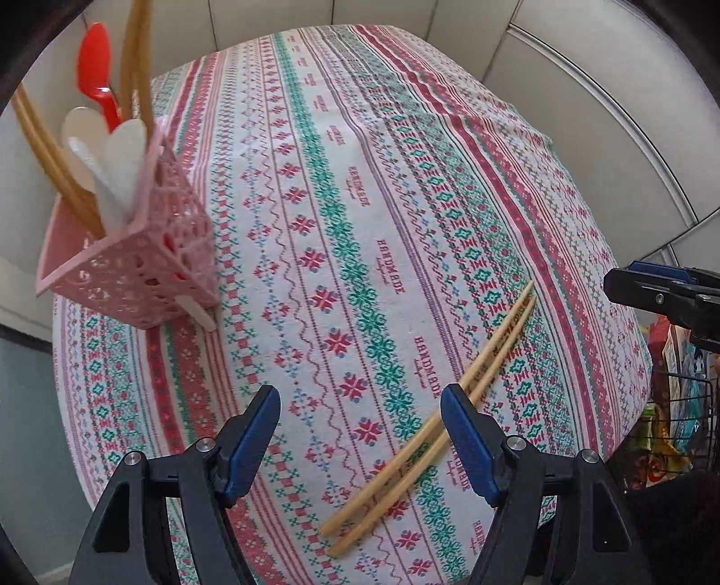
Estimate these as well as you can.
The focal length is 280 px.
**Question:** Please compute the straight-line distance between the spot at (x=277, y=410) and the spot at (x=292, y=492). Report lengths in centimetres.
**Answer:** My estimate is 7.7 centimetres.

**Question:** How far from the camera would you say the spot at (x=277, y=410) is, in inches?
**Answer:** 4.3 inches or so.

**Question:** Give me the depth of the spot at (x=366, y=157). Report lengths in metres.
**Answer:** Roughly 0.211 metres from the viewpoint.

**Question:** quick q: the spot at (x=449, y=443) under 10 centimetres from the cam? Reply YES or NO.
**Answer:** NO

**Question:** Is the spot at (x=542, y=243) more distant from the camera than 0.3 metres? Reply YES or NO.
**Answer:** NO

